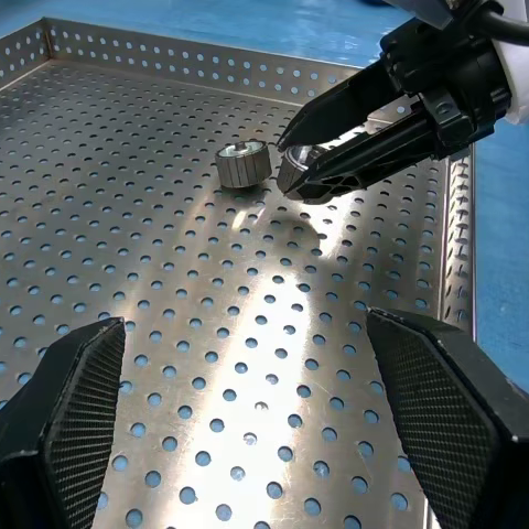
**Question:** The metal roller at 244,160 width? A rough figure will do.
**Answer:** 3 cm

**Question:** I want to know how far the metal roller at 244,160 is from the camera. A rough figure will do.
**Answer:** 27 cm

